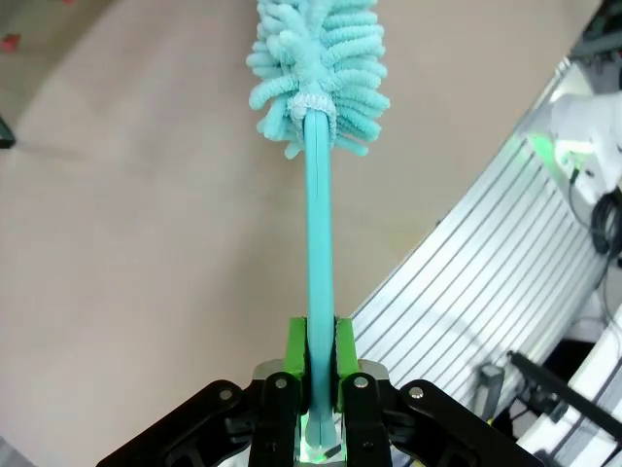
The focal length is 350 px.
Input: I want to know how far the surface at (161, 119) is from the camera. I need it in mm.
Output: 295 mm
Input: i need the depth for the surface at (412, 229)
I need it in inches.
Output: 14.1 in
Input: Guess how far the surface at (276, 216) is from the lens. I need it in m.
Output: 0.331 m
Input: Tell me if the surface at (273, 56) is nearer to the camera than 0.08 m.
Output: no
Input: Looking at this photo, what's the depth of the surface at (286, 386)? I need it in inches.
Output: 4.0 in
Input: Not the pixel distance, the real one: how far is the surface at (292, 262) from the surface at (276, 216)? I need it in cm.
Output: 4.7 cm
